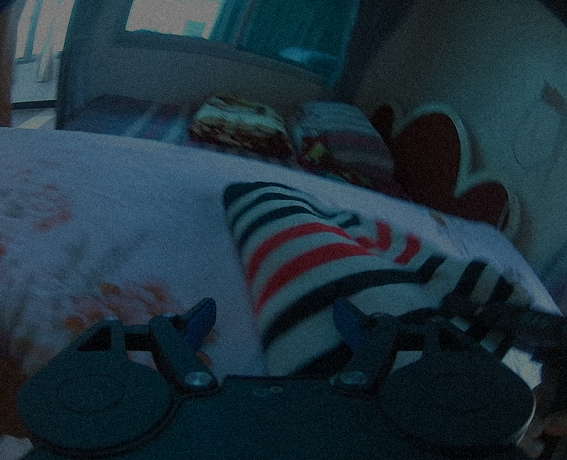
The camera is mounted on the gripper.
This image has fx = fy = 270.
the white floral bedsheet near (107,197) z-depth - 28.5 cm.
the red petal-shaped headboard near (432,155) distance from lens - 128.2 cm.
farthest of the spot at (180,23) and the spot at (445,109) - The spot at (180,23).
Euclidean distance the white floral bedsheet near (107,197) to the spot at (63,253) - 11.3 cm.
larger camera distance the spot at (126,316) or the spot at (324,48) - The spot at (324,48).
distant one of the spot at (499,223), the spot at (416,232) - The spot at (499,223).
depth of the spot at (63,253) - 19.5 cm.
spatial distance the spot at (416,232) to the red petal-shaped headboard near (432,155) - 109.5 cm.
